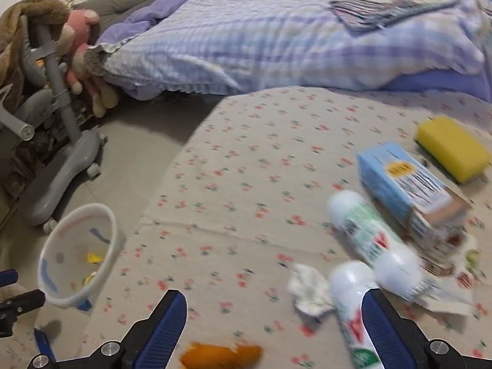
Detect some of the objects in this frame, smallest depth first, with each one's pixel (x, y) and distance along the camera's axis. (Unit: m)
1. white plastic bottle: [397, 268]; 0.182 m
2. crumpled white tissue: [309, 289]; 0.208 m
3. yellow sponge: [458, 151]; 0.244 m
4. white trash bin: [66, 278]; 0.390 m

